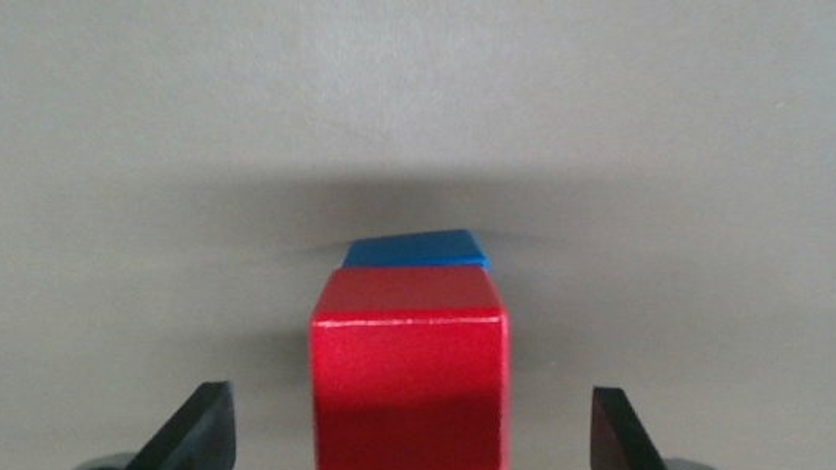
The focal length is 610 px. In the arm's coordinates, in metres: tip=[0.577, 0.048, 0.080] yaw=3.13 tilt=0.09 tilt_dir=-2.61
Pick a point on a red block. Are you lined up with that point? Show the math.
Red block: pixel (409, 396)
Spot straight below the gripper: (418, 400)
Error right in the picture ≈ -0.002 m
Error up in the picture ≈ 0.007 m
Picture right, in the arm's axes = (cos(yaw), sin(yaw)) = (cos(3.13), sin(3.13)) = (-1.000, 0.012)
Picture up, in the arm's axes = (-sin(yaw), cos(yaw)) = (-0.012, -1.000)
Move = error right × picture right + error up × picture up = -0.002 × (-1.000, 0.012) + 0.007 × (-0.012, -1.000) = (0.002, -0.007) m
Goal = tip + move = (0.577, 0.048) + (0.002, -0.007) = (0.579, 0.041) m
Distance to move = √(0.002² + (-0.007)²) = 0.007 m
Lined up (within 0.02 m)? 0.007 < 0.02, so yes
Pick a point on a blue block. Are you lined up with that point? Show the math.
Blue block: pixel (415, 252)
Spot straight below the gripper: (418, 400)
Error right in the picture ≈ 0.001 m
Error up in the picture ≈ 0.030 m
Picture right, in the arm's axes = (cos(yaw), sin(yaw)) = (cos(3.13), sin(3.13)) = (-1.000, 0.012)
Picture up, in the arm's axes = (-sin(yaw), cos(yaw)) = (-0.012, -1.000)
Move = error right × picture right + error up × picture up = 0.001 × (-1.000, 0.012) + 0.030 × (-0.012, -1.000) = (-0.001, -0.030) m
Goal = tip + move = (0.577, 0.048) + (-0.001, -0.030) = (0.576, 0.018) m
Distance to move = √((-0.001)² + (-0.030)²) = 0.030 m
Lined up (within 0.02 m)? 0.030 ≥ 0.02, so no
